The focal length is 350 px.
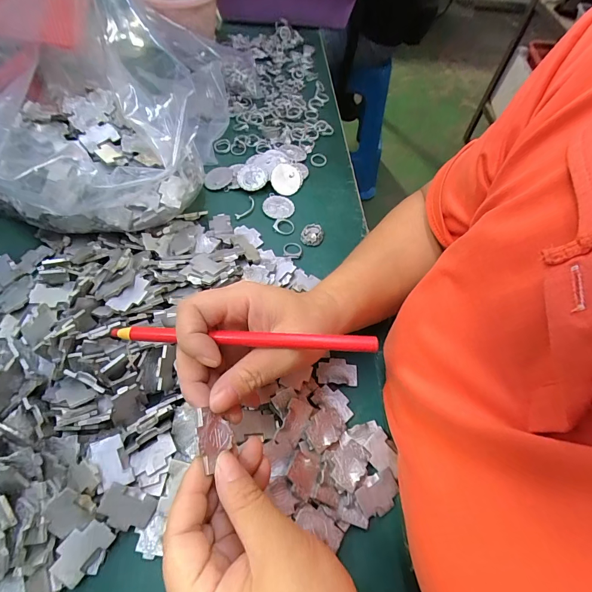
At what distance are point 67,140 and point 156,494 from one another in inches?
13.71

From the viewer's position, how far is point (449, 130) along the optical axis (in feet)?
5.09

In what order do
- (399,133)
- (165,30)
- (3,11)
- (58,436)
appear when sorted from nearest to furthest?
(58,436) < (3,11) < (165,30) < (399,133)

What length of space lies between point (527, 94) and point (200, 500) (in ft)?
0.93

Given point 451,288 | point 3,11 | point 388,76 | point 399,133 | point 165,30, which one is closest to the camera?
point 451,288

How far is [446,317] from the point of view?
22.3cm

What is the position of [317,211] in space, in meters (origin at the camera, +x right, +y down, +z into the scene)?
(0.026, -0.101, 0.419)

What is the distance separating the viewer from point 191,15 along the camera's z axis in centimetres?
50.3

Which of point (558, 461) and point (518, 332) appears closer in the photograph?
point (558, 461)

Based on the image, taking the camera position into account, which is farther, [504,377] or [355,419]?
[355,419]

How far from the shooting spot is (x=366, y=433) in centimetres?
28.6

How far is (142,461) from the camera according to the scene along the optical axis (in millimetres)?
259

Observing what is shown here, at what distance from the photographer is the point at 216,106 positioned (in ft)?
1.52

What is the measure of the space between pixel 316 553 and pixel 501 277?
0.546ft

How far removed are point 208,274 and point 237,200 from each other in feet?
0.47

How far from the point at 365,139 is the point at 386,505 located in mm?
1105

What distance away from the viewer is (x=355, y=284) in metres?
0.28

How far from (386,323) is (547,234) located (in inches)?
6.87

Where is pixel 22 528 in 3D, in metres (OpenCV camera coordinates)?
(-0.170, 0.145, 0.218)

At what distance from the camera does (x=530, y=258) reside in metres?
0.17

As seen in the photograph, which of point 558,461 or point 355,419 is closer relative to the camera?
point 558,461

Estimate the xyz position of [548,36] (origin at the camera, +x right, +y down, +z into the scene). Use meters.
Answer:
(0.828, -0.854, 1.153)

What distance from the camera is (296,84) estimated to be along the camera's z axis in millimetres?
528
